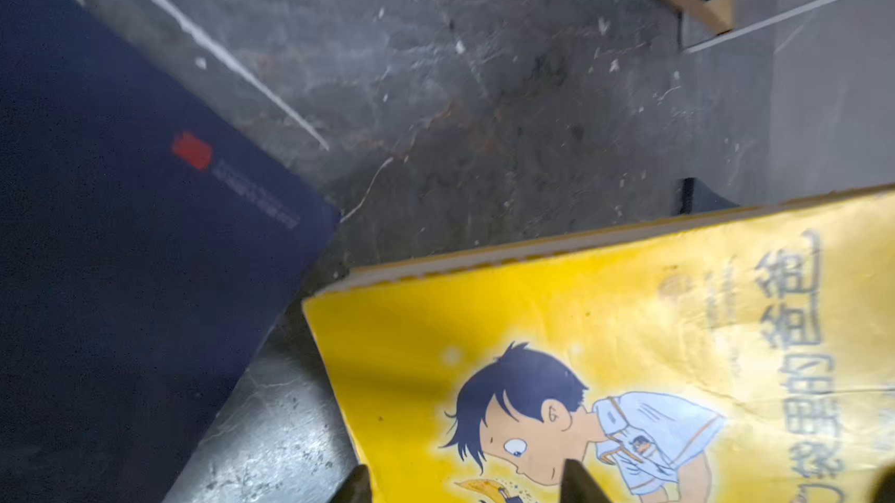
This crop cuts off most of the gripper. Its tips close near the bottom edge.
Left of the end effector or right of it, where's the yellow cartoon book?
right
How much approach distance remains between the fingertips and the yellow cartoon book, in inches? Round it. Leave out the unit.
1
